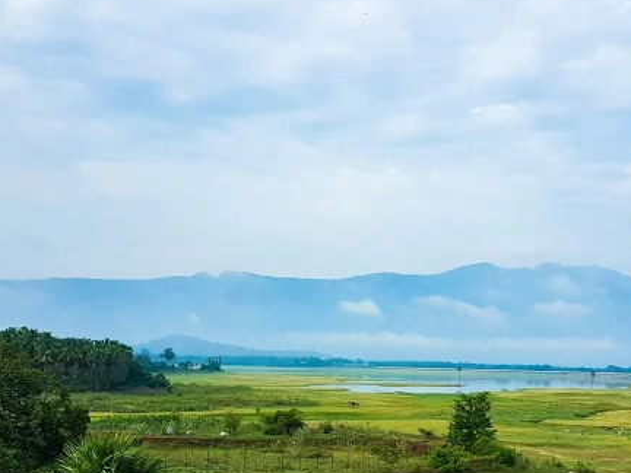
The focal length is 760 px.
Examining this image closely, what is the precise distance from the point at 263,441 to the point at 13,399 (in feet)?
57.5

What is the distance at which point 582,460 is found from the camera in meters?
45.4

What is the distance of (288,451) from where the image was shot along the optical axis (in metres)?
43.3

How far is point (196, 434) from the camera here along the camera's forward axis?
167 feet

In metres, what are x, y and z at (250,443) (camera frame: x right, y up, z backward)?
(-3.81, -12.47, -46.43)

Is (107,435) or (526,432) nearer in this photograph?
(107,435)

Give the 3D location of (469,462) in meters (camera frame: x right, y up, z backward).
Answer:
(7.55, -11.08, -36.41)

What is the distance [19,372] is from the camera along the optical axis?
34.3m

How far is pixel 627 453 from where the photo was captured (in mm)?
49242

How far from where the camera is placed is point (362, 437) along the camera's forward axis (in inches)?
1954

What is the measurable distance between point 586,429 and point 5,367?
5103cm

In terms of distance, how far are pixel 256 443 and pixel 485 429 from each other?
1407cm

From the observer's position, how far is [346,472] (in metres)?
35.2

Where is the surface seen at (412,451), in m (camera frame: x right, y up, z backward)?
(5.61, -12.41, -43.16)

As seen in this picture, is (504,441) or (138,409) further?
(138,409)

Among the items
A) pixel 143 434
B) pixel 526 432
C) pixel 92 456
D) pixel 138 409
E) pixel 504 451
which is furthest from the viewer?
pixel 138 409

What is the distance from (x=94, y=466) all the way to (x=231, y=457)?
1145 inches

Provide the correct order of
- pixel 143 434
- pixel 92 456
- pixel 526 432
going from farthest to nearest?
pixel 526 432 → pixel 143 434 → pixel 92 456

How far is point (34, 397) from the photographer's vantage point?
34598 millimetres

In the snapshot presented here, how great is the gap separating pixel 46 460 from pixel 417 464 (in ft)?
54.6

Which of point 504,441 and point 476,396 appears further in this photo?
point 504,441

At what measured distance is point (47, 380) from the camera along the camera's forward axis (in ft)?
129

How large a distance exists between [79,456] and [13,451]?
18.6 m
